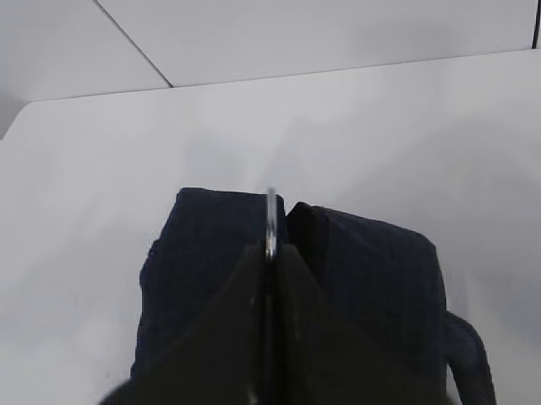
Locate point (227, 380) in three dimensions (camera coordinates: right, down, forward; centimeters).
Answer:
(-0.6, 2.8, 6.0)

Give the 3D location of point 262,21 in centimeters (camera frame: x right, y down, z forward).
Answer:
(-1.0, -16.0, 40.0)

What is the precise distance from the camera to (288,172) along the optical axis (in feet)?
1.298

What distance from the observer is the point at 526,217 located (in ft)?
0.976

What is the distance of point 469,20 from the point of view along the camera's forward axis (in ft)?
1.143

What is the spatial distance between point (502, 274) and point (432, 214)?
6.3 cm

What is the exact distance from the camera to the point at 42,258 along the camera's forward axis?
0.475 meters

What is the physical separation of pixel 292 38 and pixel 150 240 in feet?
0.813

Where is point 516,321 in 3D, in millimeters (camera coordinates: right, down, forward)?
(158, 87, 271)

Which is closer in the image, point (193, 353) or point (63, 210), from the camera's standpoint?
point (193, 353)

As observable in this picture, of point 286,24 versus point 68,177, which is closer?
point 286,24

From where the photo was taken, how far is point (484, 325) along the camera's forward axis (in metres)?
0.276

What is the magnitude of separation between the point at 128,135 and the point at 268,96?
0.627ft

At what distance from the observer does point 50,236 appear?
1.602 feet

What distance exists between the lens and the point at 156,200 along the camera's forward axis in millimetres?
447

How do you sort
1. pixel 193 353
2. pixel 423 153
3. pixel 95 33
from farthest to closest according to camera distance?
pixel 95 33 > pixel 423 153 > pixel 193 353

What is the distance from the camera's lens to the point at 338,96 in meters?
0.416

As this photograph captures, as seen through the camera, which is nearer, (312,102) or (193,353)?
(193,353)

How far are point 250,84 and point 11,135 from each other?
0.406 m

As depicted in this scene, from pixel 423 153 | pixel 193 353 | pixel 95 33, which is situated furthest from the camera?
pixel 95 33

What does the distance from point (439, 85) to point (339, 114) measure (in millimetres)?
92

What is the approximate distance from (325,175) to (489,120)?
141 millimetres

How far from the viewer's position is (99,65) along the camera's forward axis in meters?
0.532
